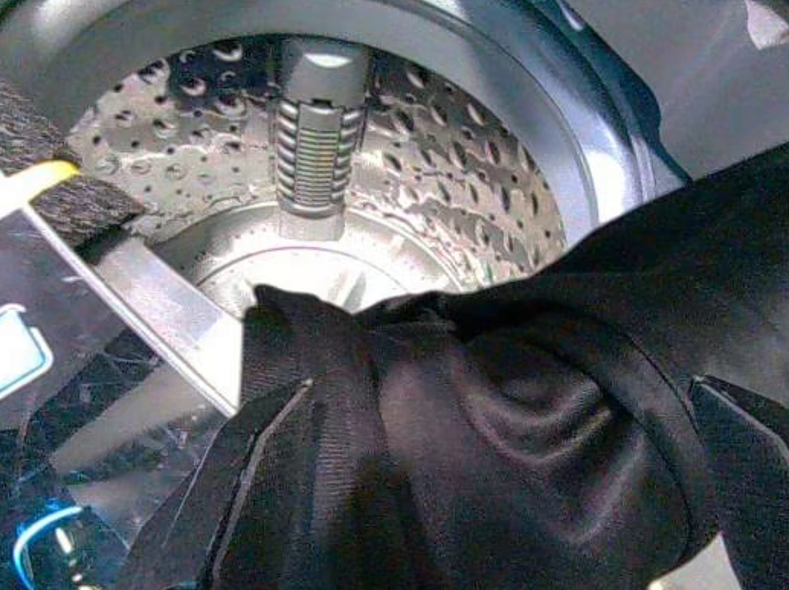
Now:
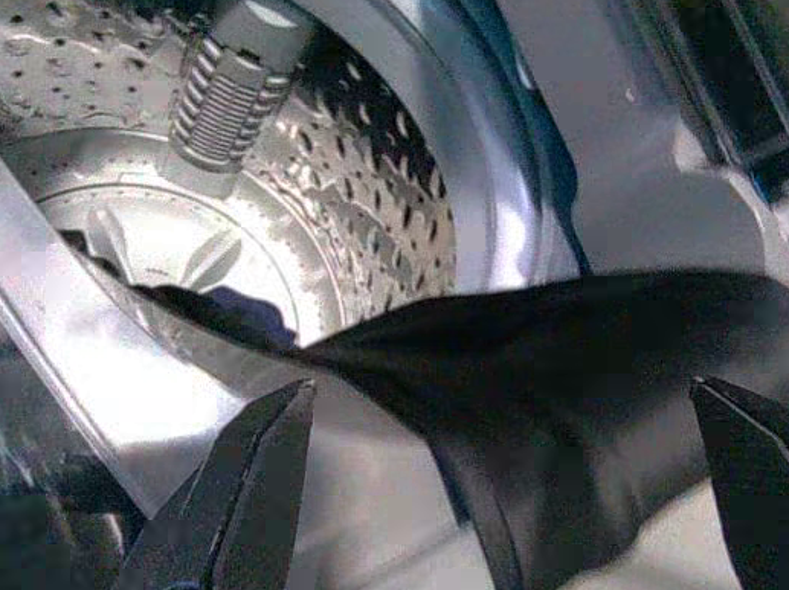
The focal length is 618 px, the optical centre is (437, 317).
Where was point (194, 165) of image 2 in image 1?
[305, 217]
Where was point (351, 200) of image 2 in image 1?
[450, 203]
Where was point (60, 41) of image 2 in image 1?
[170, 150]
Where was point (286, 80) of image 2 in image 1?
[359, 112]
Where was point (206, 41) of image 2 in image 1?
[283, 104]
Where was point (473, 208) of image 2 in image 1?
[565, 168]
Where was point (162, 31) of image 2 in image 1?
[245, 110]
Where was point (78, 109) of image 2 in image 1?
[200, 202]
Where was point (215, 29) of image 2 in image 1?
[287, 91]
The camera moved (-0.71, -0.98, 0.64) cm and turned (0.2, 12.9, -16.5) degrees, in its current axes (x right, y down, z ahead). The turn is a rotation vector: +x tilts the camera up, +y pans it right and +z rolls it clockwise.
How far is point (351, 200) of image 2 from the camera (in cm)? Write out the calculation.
Same point in image 1: (450, 203)
Lens distortion: small
Corrected for the turn = (450, 203) rotated by (-0.2, -12.9, 16.5) degrees = (344, 192)
Parallax in y = 192 − 200 = -8 px, too small to triangulate
Depth by eye ≈ 56.0 cm
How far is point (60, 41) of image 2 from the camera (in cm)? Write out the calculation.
Same point in image 1: (170, 150)
Lens distortion: small
Corrected for the turn = (170, 150) rotated by (-0.2, -12.9, 16.5) degrees = (56, 32)
Parallax in y = 32 − 41 = -9 px, too small to triangulate
Depth by eye ≈ 45.1 cm
